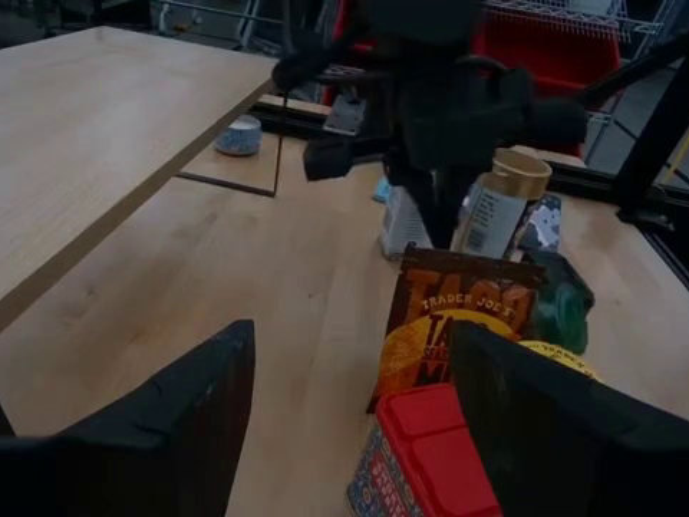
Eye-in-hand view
### how far is the point at (530, 230) from the red box at (431, 453) in real life
(in m) A rough figure will do.
0.41 m

### In this image, is the red box at (431, 453) over 0.097 m away from the camera? Yes or no?
Yes

### does the point at (50, 141) exceed 0.11 m in distance from the camera
Yes or no?
Yes

### Depth of the point at (372, 467) minus depth of the point at (204, 444)? (in m) A rough figure will do.
0.16 m

### Does the point at (145, 280) sit beyond the 0.5 m mark from the camera? Yes or no?
No

### distance from camera to the point at (530, 230)? (in m) A rough figure will do.
0.56 m

### Judging by depth only, is the point at (437, 434) nearer to the viewer than the point at (177, 417)? Yes or no?
No

### I want to know how far the point at (145, 280) is from the point at (204, 444). (in m) A rough figure will do.
0.34 m

